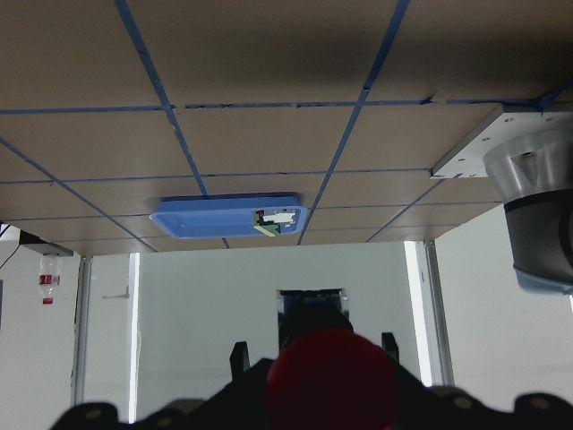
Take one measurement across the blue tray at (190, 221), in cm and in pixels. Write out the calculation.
Real size: about 33.5 cm
Opposite edges: (152, 220), (306, 214)
Apparent size = sqrt((306 - 152)^2 + (220 - 214)^2) = 154 px
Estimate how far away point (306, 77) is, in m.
0.462
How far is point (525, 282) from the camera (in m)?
0.625
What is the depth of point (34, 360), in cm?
231.7
